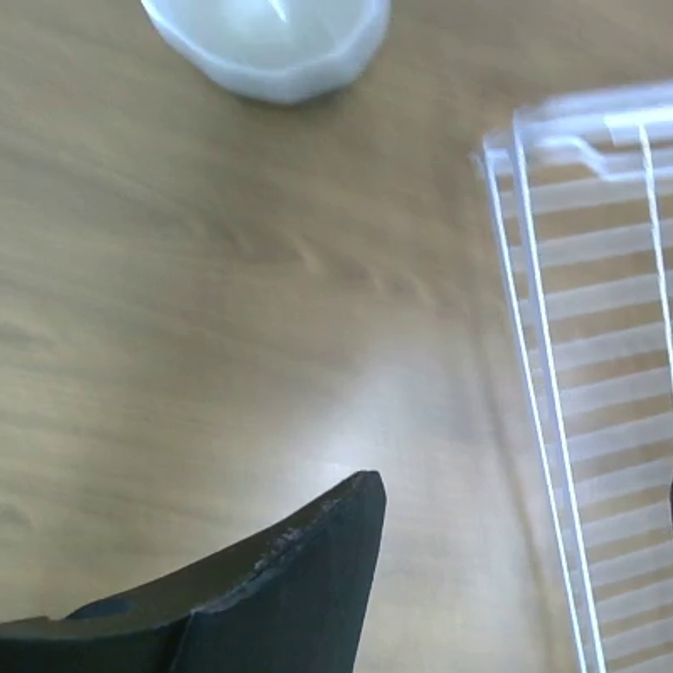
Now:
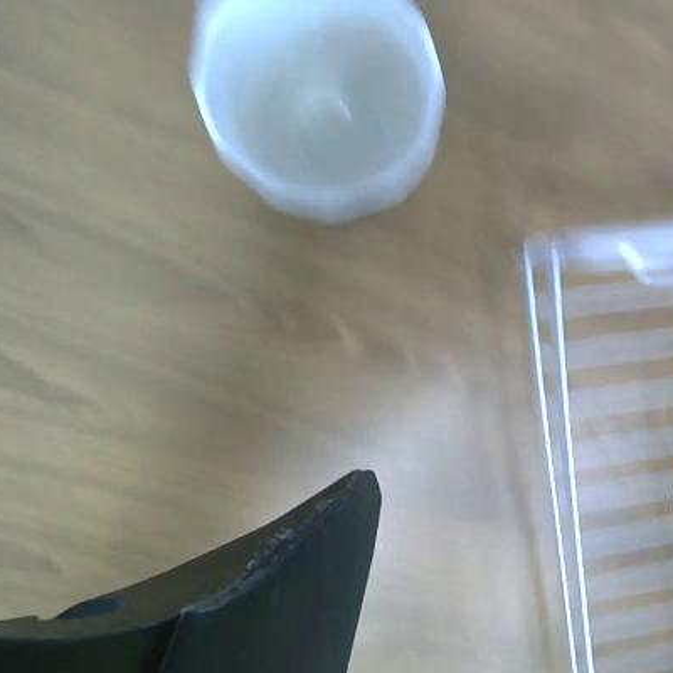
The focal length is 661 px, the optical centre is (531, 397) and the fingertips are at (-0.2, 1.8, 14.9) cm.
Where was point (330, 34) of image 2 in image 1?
out of view
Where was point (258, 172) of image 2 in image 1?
[199, 48]
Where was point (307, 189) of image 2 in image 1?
[252, 66]
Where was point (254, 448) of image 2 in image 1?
[221, 378]
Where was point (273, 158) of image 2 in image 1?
[214, 39]
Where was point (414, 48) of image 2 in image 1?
out of view
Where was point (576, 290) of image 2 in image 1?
[538, 185]
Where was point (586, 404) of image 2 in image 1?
[557, 307]
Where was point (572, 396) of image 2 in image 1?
[546, 296]
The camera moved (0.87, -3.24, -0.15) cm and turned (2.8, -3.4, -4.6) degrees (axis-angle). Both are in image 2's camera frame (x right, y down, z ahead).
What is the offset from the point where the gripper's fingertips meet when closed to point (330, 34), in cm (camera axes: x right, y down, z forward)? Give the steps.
Same point in image 1: out of view, so can't triangulate
Estimated depth ≈ 24.5 cm
Right of the camera = (x - centre x) * depth / focal length = (330 - 531) * 24.5 / 661 = -7.5 cm
Down from the camera = (y - centre y) * depth / focal length = (34 - 397) * 24.5 / 661 = -13.5 cm
Offset = (right, down, depth) - fingertips = (-7.5, -13.5, 24.5) - (-0.2, 1.8, 14.9) = (-7.3, -15.3, 9.6) cm
Between the fingers? no
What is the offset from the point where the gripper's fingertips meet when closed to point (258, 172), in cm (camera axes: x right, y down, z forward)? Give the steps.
Same point in image 1: (199, 48)
Lens distortion: small
With the camera's turn undone = (199, 48) rotated by (-2.8, 3.4, 4.6) degrees = (280, 74)
Disparity in y = 74 - 172 = -98 px
Pixels from centre = 74 - 397 = -323 px
Depth = (focal length * move down - pixels from centre * move ahead) / disparity = (661 * (-3.24) - (-323) * (-0.15)) / (-98) = (-2141.64 - 48.45) / (-98) = -2190.09 / (-98) = 22.3 cm
Right of the camera = (x - centre x) * depth / focal length = (258 - 531) * 22.3 / 661 = -9.2 cm
Down from the camera = (y - centre y) * depth / focal length = (172 - 397) * 22.3 / 661 = -7.6 cm
Offset = (right, down, depth) - fingertips = (-9.2, -7.6, 22.3) - (-0.2, 1.8, 14.9) = (-9.0, -9.4, 7.4) cm
Between the fingers? no
